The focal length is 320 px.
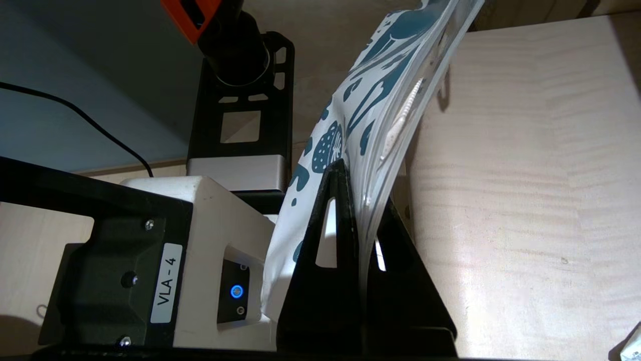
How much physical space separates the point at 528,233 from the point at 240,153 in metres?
0.359

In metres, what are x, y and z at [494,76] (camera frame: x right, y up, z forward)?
(0.179, 0.107, 0.332)

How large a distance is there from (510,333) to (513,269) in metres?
0.050

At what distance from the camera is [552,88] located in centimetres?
31.5

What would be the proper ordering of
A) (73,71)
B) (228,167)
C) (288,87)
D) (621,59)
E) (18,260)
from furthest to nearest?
1. (18,260)
2. (73,71)
3. (288,87)
4. (228,167)
5. (621,59)

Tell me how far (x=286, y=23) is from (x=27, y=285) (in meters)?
1.552

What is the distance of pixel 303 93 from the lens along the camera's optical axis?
4.394 feet

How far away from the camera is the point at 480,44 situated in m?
0.349

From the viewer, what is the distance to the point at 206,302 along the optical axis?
20.0 centimetres

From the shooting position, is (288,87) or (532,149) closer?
(532,149)

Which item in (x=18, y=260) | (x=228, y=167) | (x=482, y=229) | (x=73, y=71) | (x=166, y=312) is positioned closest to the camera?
(x=166, y=312)

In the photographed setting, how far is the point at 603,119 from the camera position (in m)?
0.295

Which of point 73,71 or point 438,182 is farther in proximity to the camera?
point 73,71

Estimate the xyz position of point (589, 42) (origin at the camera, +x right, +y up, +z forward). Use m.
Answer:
(0.274, 0.140, 0.325)

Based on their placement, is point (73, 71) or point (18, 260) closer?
point (73, 71)

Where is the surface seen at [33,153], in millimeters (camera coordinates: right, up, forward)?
(-1051, 95, 1166)

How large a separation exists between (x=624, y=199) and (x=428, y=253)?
0.168m

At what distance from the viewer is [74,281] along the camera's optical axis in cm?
16.6

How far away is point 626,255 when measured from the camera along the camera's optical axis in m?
0.255

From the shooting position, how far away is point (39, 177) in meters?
0.138

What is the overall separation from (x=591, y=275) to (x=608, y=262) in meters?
0.017

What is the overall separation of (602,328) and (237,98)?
1.630 ft

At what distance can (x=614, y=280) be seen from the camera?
250 mm
